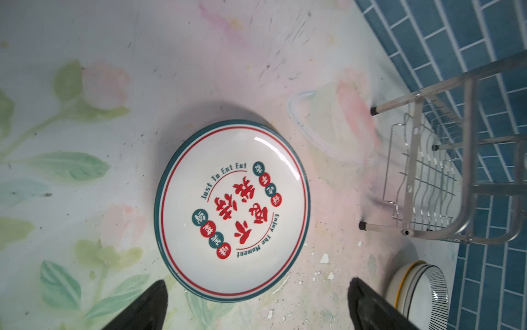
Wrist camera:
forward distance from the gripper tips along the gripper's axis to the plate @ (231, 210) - 5 in
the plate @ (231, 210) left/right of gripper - left
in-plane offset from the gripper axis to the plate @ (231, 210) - 1 in to the left / 2 in down
